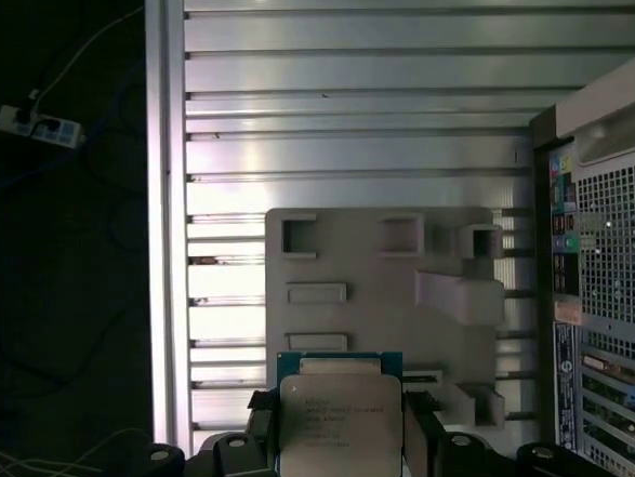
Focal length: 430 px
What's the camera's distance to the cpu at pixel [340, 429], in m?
Roughly 0.142m from the viewpoint.
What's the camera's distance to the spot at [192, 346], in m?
Roughly 0.409m from the viewpoint.
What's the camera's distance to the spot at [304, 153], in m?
Roughly 0.414m from the viewpoint.
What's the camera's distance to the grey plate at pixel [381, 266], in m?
Roughly 0.406m from the viewpoint.
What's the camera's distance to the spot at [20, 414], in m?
Roughly 1.201m from the viewpoint.
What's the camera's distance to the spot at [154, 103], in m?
Roughly 0.410m from the viewpoint.
